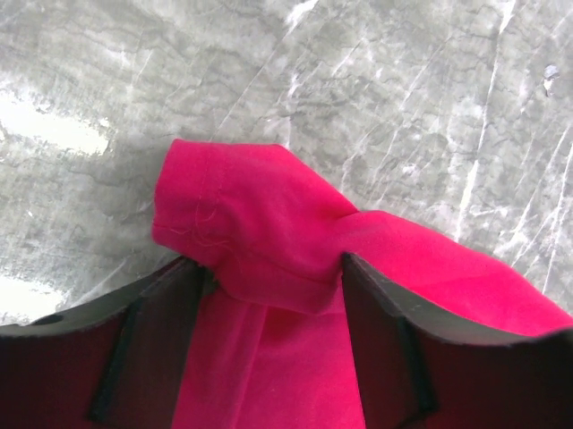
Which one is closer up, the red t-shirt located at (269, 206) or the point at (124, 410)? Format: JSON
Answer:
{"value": "point at (124, 410)"}
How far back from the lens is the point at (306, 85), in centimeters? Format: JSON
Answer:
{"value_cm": 16.4}
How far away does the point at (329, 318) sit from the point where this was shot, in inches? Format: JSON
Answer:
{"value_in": 7.0}
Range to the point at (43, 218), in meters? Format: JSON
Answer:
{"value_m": 0.128}
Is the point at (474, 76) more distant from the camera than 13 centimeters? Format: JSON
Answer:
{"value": true}
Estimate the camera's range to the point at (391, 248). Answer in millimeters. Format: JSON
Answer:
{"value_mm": 172}
